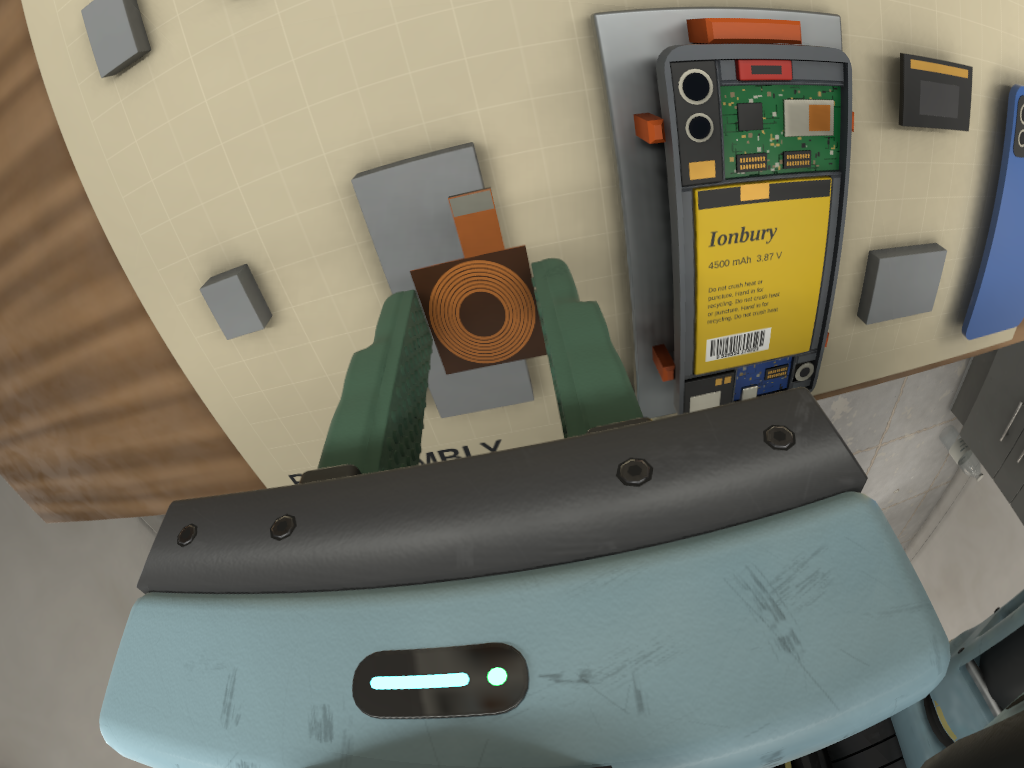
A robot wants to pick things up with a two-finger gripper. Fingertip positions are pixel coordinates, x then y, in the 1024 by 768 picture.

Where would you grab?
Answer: [[203, 310], [279, 284]]

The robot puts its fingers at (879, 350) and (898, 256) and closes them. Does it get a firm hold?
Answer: No

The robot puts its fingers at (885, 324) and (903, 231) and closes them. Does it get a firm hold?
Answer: Yes

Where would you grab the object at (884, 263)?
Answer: [[888, 327], [910, 227]]

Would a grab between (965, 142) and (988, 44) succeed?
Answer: No

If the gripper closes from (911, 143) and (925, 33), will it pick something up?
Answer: Yes

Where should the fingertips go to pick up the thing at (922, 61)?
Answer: [[921, 144], [925, 33]]

